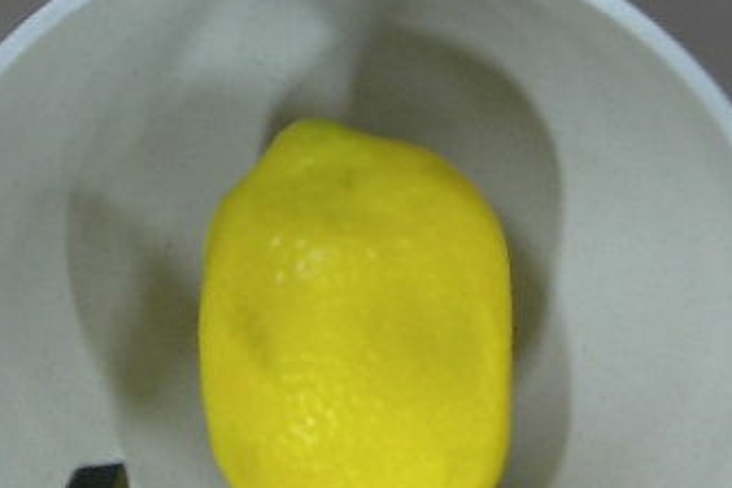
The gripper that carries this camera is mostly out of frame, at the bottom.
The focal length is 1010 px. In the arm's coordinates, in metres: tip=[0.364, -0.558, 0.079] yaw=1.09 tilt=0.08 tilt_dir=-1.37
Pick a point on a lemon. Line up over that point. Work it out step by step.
Lemon: pixel (356, 314)
Spot straight below the gripper: (431, 438)
Offset right in the image: about -0.013 m
Offset up in the image: about 0.023 m
Image right, in the arm's axes = (cos(yaw), sin(yaw)) = (cos(1.09), sin(1.09)) = (0.462, 0.887)
Image up, in the arm's axes = (-sin(yaw), cos(yaw)) = (-0.887, 0.462)
Move = offset right * image right + offset up * image up = -0.013 * (0.462, 0.887) + 0.023 * (-0.887, 0.462) = (-0.026, -0.001) m
New position = tip + move = (0.364, -0.558) + (-0.026, -0.001) = (0.338, -0.559) m
Length of the move = sqrt((-0.026)^2 + (-0.001)^2) = 0.026 m
Lined up before the move (within 0.02 m)? 0.026 >= 0.02, so no
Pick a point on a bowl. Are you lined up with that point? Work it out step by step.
Bowl: pixel (75, 173)
Spot straight below the gripper: (431, 438)
Offset right in the image: about -0.070 m
Offset up in the image: about 0.041 m
Image right, in the arm's axes = (cos(yaw), sin(yaw)) = (cos(1.09), sin(1.09)) = (0.462, 0.887)
Image up, in the arm's axes = (-sin(yaw), cos(yaw)) = (-0.887, 0.462)
Move = offset right * image right + offset up * image up = -0.070 * (0.462, 0.887) + 0.041 * (-0.887, 0.462) = (-0.069, -0.043) m
New position = tip + move = (0.364, -0.558) + (-0.069, -0.043) = (0.295, -0.601) m
Length of the move = sqrt((-0.069)^2 + (-0.043)^2) = 0.081 m
Lined up (within 0.02 m)? 0.081 >= 0.02, so no
